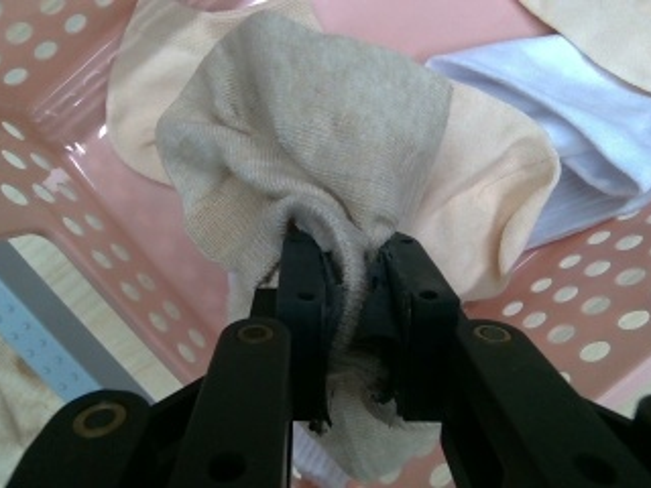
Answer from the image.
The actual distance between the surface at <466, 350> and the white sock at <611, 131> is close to 0.13 m.
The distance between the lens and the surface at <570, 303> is 0.16 m.
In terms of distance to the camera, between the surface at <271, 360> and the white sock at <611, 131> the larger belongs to the white sock at <611, 131>.
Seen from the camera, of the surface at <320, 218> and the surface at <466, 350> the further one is the surface at <320, 218>.
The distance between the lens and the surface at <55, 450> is 0.05 m.
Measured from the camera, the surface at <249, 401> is 0.06 m away.
